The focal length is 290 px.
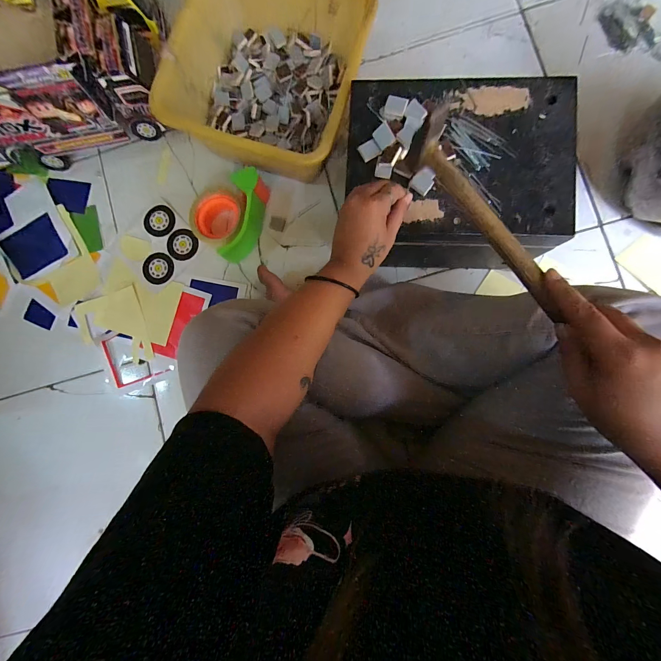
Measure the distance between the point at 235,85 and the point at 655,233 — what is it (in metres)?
0.720

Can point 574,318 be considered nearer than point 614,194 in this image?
Yes

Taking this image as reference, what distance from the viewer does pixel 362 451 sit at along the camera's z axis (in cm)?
37.2

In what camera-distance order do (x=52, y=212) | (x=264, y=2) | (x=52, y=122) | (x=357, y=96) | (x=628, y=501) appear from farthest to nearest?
(x=52, y=212)
(x=264, y=2)
(x=52, y=122)
(x=357, y=96)
(x=628, y=501)

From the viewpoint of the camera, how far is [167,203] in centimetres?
53.6

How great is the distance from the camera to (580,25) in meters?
0.512

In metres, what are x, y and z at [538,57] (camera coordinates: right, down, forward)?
(0.355, -0.464, 0.512)

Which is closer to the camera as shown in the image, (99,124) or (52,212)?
(99,124)

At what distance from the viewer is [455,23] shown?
532 millimetres

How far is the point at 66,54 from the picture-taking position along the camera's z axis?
0.386m

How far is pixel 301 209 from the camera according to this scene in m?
0.524

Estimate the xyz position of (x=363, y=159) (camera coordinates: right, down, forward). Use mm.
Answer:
(42, -219, 382)

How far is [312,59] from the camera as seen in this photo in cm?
48.3

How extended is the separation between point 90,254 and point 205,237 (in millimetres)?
233

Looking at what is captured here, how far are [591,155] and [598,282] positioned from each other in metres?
0.216

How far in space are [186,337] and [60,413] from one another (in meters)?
0.413

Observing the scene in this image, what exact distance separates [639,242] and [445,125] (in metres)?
0.384

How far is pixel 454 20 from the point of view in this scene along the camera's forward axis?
1.752 feet

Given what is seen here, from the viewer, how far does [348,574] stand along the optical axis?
33.4 cm

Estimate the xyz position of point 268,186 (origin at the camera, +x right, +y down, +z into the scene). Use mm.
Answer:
(-112, -256, 525)

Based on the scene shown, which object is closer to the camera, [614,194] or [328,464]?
[328,464]

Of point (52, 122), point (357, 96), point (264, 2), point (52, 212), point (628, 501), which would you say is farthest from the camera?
point (52, 212)

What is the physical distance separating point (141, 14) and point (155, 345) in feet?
1.753
